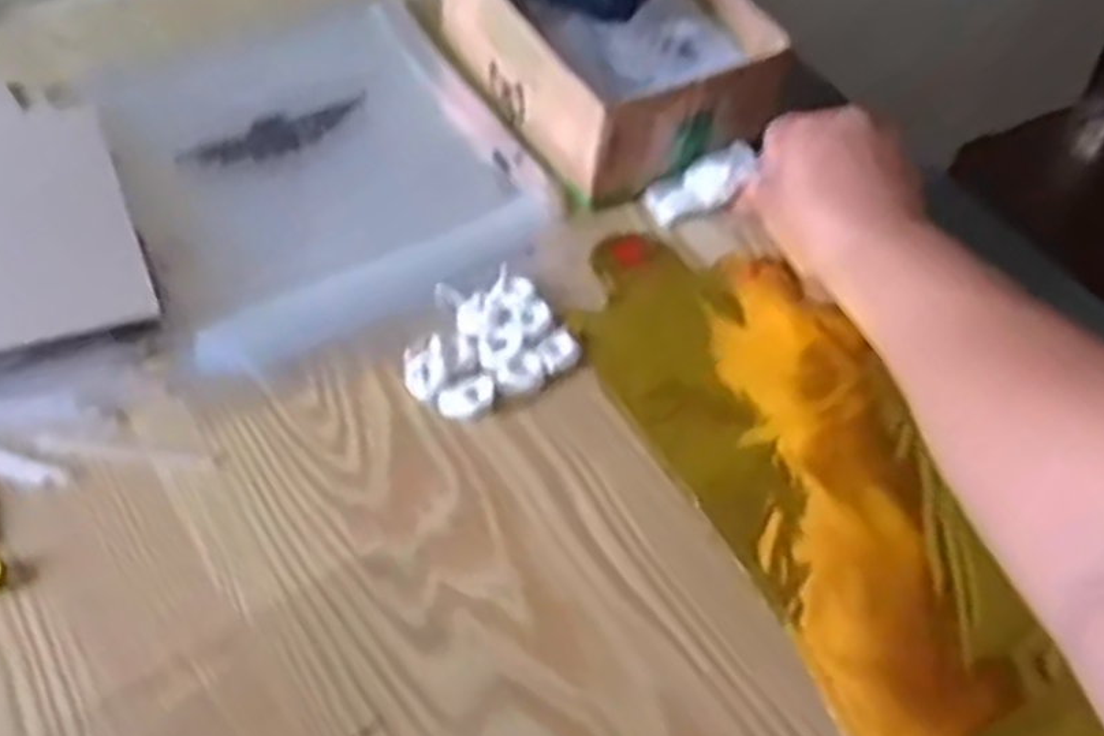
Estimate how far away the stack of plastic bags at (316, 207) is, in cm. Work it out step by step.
Opposite edges: (165, 322), (557, 192)
Real span ≈ 22.9 cm
Apparent span = √((557 − 165)² + (322 − 192)²) = 413 px
Focal length ≈ 1060 px
Distance from the camera = focal length × real span / apparent span = 1060 × 22.9 / 413 = 58.8 cm
